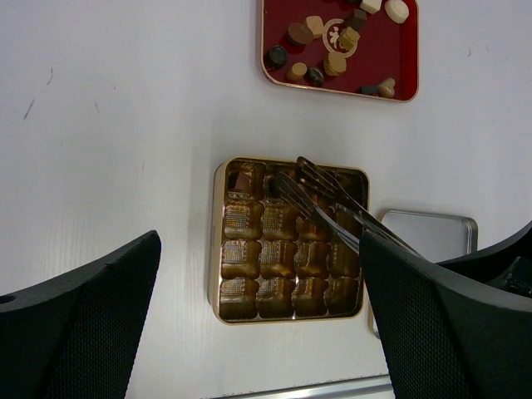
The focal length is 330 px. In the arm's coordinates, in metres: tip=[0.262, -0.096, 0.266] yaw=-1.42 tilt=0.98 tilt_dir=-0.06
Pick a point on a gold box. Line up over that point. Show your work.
Gold box: pixel (218, 250)
Spot straight below the gripper: (198, 231)
Offset right in the image ≈ 0.017 m
Offset up in the image ≈ -0.021 m
Image right, in the arm's axes = (cos(yaw), sin(yaw)) = (cos(-1.42), sin(-1.42)) = (0.150, -0.989)
Image up, in the arm's axes = (-sin(yaw), cos(yaw)) = (0.989, 0.150)
Move = offset right × image right + offset up × image up = 0.017 × (0.150, -0.989) + (-0.021) × (0.989, 0.150) = (-0.018, -0.020) m
New position = tip + move = (0.262, -0.096) + (-0.018, -0.020) = (0.244, -0.116) m
Distance to move = √((-0.018)² + (-0.020)²) = 0.027 m
Lined up already (within 0.02 m)? 0.027 ≥ 0.02, so no
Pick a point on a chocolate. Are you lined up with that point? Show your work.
Chocolate: pixel (332, 62)
Spot straight below the gripper: (198, 231)
Offset right in the image ≈ 0.167 m
Offset up in the image ≈ 0.216 m
Image right, in the arm's axes = (cos(yaw), sin(yaw)) = (cos(-1.42), sin(-1.42)) = (0.150, -0.989)
Image up, in the arm's axes = (-sin(yaw), cos(yaw)) = (0.989, 0.150)
Move = offset right × image right + offset up × image up = 0.167 × (0.150, -0.989) + 0.216 × (0.989, 0.150) = (0.239, -0.133) m
New position = tip + move = (0.262, -0.096) + (0.239, -0.133) = (0.501, -0.229) m
Distance to move = √(0.239² + (-0.133)²) = 0.274 m
Lined up (within 0.02 m)? 0.274 ≥ 0.02, so no
